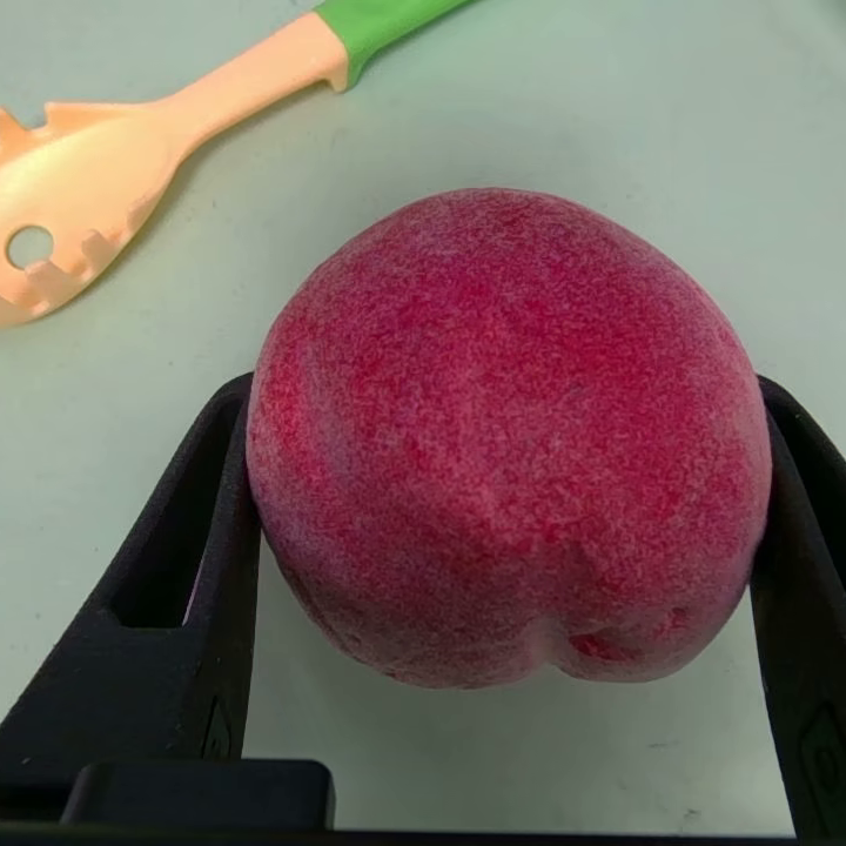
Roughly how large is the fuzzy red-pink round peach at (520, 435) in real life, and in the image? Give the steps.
Real size ≈ 6.2 cm
Opposite edges: (248, 447), (765, 425)
Size in the image = √((765 - 248)² + (447 - 425)²) = 517 px
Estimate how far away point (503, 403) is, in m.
0.081
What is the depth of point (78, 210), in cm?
14.5
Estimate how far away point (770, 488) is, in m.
0.094
